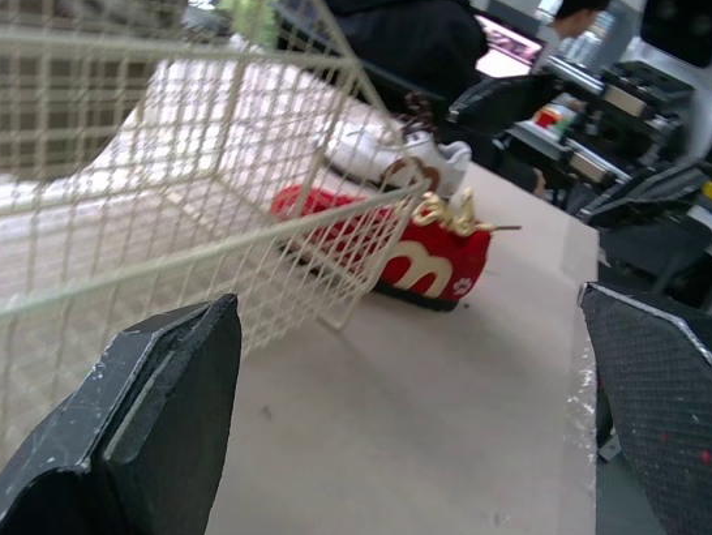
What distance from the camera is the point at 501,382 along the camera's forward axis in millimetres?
341

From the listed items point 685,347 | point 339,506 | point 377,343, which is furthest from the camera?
point 377,343

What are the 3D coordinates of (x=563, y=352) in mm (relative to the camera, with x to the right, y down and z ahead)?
(165, 68, 405)

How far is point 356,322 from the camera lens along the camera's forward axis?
335mm

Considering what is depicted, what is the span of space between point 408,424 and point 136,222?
0.673ft

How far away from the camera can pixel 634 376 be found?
0.083m

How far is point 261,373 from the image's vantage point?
0.266m

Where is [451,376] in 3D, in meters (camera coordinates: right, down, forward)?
(0.062, 0.069, 0.327)

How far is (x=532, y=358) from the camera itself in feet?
1.248

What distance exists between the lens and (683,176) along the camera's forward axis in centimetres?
24.5

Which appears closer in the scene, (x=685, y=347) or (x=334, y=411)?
(x=685, y=347)

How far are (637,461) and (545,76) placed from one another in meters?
0.223

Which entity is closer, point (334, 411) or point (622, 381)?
point (622, 381)

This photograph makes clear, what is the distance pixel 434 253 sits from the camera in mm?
364

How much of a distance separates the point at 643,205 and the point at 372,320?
0.578 ft

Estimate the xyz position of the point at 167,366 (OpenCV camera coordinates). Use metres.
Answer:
(-0.025, 0.013, 0.069)

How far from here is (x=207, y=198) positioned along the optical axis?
14.63 inches

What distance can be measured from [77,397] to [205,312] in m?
0.028

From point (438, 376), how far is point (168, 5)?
0.830ft

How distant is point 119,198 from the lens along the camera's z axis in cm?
33.6

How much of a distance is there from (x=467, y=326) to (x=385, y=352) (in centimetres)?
9.1

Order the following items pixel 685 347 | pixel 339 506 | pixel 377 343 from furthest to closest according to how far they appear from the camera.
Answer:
pixel 377 343, pixel 339 506, pixel 685 347

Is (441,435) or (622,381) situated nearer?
(622,381)
